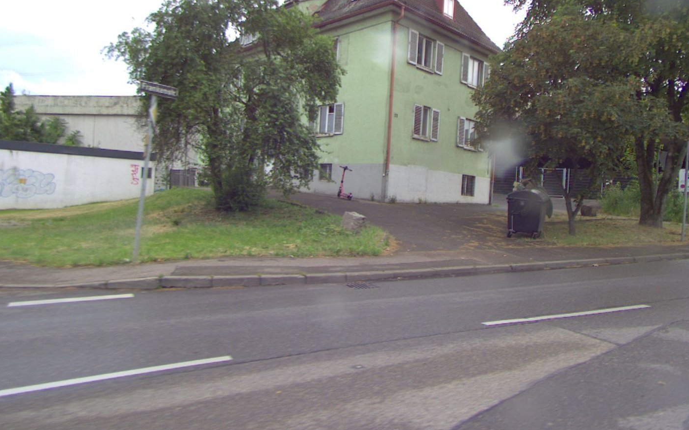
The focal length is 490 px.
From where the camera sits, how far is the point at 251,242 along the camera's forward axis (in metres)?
10.8

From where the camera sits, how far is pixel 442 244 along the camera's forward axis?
485 inches

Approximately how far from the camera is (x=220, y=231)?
11.8 metres

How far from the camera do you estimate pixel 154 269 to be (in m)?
7.95

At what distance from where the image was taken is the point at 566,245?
13.1 meters

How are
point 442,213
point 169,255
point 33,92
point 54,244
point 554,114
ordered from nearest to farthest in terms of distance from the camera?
point 169,255, point 54,244, point 554,114, point 442,213, point 33,92

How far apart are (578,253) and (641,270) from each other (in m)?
1.63

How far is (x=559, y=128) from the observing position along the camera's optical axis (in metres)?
12.5

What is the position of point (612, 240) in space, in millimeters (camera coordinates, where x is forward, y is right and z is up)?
(14603, 8013, -736)

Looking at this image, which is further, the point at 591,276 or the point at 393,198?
the point at 393,198

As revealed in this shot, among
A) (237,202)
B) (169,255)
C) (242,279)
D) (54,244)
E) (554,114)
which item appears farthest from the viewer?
(237,202)

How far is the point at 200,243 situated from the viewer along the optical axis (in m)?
10.3

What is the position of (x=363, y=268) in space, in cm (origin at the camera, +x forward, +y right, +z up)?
(896, 34, -94)

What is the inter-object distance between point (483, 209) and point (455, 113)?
5.46 metres

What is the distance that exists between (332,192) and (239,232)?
953 centimetres

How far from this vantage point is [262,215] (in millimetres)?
14498

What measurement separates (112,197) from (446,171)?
17304 mm

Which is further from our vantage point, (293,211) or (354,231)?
(293,211)

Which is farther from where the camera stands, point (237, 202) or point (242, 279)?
point (237, 202)

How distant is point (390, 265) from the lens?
9.47m

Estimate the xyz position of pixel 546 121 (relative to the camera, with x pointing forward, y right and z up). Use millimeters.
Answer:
(13434, 5605, 2501)

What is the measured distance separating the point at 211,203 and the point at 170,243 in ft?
19.2

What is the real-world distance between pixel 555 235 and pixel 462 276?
6965mm
